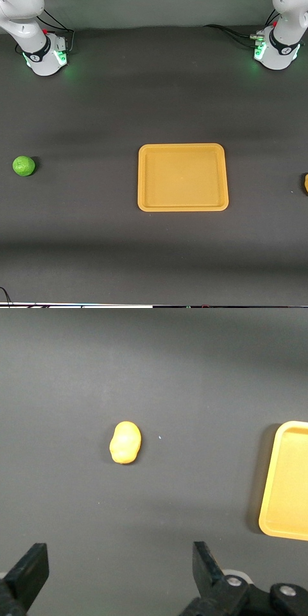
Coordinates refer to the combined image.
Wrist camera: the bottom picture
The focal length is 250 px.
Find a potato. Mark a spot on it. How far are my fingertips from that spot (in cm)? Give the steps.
Where the fingertips would meet: at (121, 558), depth ~ 16.4 cm
Potato: at (125, 442), depth ~ 53.3 cm
Forward = object depth - fingertip depth = 53.3 - 16.4 = 36.9 cm
Right of the fingertips ~ -1.4 cm
Down from the fingertips ~ -10.9 cm
Distance = sqrt(forward**2 + right**2 + down**2) = sqrt(36.9**2 + (-1.4)**2 + (-10.9)**2) = 38.5 cm
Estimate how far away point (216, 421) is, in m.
0.57
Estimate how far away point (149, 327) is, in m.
0.55
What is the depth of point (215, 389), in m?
0.56
